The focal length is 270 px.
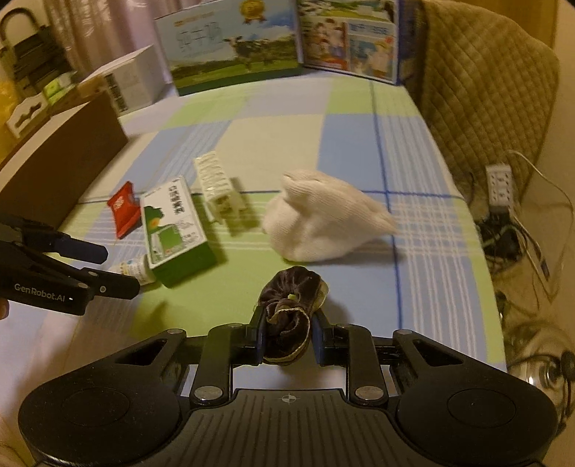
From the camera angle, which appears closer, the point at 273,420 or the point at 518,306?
the point at 273,420

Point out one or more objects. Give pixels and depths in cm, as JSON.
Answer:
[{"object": "dark velvet scrunchie", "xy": [289, 306], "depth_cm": 12.1}]

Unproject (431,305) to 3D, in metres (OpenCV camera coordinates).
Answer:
(0.111, 0.054, 0.186)

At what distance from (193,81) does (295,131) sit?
31.1 centimetres

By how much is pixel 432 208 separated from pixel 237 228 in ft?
0.631

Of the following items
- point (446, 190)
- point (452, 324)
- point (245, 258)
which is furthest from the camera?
point (446, 190)

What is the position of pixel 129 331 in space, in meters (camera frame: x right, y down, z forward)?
(-0.138, 0.083, 0.199)

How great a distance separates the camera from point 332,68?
48.2cm

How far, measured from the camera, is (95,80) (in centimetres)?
43.8

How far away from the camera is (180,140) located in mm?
388

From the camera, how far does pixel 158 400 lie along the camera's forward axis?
4.9 cm

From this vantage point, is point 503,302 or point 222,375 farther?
point 503,302

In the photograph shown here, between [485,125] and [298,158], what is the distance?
1.750 ft

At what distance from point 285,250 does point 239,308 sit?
5.8 centimetres

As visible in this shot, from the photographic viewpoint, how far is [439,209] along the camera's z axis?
24.3 centimetres

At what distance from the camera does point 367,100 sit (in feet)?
1.302

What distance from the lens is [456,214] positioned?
0.237 metres

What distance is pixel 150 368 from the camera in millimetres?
61
